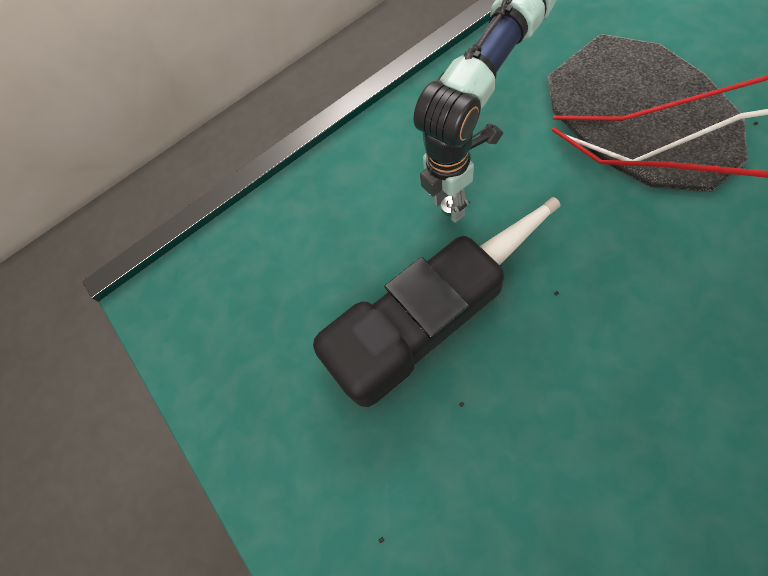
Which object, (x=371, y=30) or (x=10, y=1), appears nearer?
(x=10, y=1)

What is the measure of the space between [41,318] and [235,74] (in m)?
1.24

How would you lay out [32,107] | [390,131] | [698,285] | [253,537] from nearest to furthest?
[253,537]
[698,285]
[390,131]
[32,107]

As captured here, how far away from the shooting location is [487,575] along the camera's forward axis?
2.249ft

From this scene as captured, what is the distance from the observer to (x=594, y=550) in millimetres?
680

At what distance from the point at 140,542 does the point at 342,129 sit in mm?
1375

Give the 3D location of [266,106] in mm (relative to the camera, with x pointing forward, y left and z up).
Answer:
(2108, 512, 791)

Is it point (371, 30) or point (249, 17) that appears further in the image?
point (371, 30)

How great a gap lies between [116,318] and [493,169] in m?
0.78

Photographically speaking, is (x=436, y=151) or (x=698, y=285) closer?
(x=436, y=151)

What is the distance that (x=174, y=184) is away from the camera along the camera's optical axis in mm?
2010

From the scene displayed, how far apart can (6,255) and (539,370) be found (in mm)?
2164

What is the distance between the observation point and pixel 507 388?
781mm

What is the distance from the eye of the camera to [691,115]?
0.91m

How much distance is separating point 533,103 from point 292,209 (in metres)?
0.54

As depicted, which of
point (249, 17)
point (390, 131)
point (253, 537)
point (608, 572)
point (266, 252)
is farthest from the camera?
point (249, 17)

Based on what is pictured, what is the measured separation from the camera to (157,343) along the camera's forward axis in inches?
35.37

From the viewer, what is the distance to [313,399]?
81.7 cm

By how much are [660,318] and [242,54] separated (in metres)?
1.89

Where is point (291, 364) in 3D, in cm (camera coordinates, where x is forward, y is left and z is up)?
(84.7, 16.2, -13.4)

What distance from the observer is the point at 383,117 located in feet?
3.38

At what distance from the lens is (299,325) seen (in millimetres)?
873

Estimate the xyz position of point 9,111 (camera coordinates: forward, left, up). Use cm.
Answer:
(161.3, 124.9, 58.9)
